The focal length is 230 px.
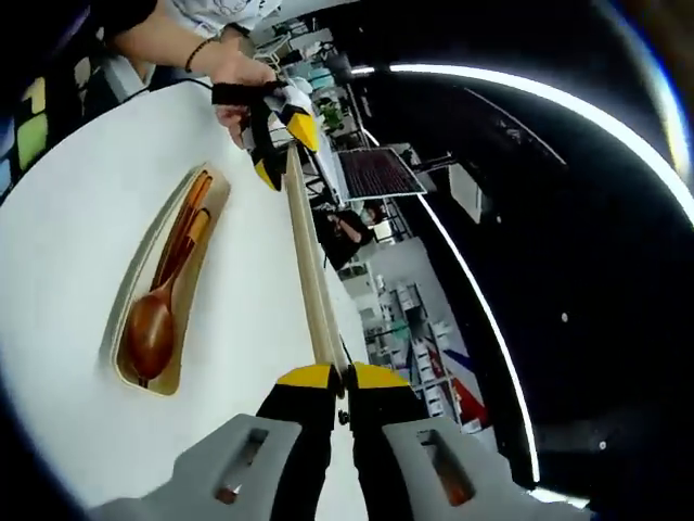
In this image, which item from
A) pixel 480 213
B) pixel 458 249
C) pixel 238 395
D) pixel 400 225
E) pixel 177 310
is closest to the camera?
pixel 177 310

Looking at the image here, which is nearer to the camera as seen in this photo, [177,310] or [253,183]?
[177,310]

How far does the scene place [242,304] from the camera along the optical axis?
0.826 ft

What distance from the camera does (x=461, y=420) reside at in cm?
337.8

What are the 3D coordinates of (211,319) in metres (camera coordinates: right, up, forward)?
(-0.128, -0.057, 0.192)

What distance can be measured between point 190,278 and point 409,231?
6.056m

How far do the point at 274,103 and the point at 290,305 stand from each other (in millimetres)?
320

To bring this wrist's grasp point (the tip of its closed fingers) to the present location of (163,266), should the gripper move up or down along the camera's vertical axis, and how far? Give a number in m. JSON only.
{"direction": "up", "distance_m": 0.051}

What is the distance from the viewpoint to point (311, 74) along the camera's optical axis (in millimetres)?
2735

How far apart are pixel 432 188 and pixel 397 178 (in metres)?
1.325

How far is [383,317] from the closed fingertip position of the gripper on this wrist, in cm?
406.0

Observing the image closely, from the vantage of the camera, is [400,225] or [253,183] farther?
[400,225]

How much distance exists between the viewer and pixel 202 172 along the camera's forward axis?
0.723 ft

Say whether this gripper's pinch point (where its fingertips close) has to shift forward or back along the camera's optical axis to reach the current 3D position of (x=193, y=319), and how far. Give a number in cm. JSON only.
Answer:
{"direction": "forward", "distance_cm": 3.9}

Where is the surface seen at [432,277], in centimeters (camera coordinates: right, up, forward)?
(222.0, -40.1, 545.2)

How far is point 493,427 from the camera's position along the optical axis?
9.921 feet

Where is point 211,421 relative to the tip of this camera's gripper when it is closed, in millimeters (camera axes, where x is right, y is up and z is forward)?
(-123, -81, 7)

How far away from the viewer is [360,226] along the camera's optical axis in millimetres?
2561

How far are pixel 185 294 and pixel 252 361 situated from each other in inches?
4.69

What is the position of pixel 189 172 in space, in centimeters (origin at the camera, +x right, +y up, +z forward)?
(-17.5, 10.1, 20.2)

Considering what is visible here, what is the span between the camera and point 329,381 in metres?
0.088

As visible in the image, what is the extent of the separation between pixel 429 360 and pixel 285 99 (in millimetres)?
5236

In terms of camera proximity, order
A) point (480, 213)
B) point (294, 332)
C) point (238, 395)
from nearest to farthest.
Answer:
point (238, 395) → point (294, 332) → point (480, 213)

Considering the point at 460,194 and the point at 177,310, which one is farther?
the point at 460,194

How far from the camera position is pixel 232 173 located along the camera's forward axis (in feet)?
1.001

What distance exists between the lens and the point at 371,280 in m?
3.602

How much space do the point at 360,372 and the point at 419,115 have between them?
15.431 ft
